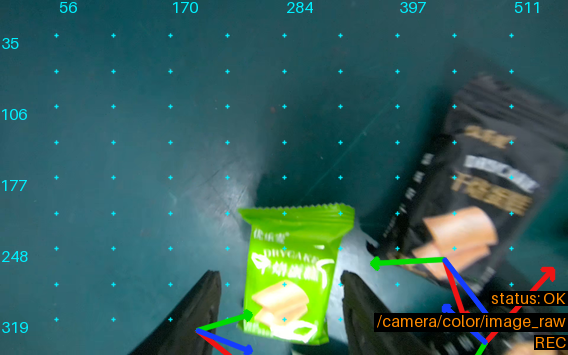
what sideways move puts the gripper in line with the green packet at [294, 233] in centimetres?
0.6 centimetres to the right or so.
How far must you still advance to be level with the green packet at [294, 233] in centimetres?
Approximately 0.8 centimetres.
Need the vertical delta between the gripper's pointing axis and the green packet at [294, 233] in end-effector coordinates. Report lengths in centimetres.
Jog 2.4 centimetres up.
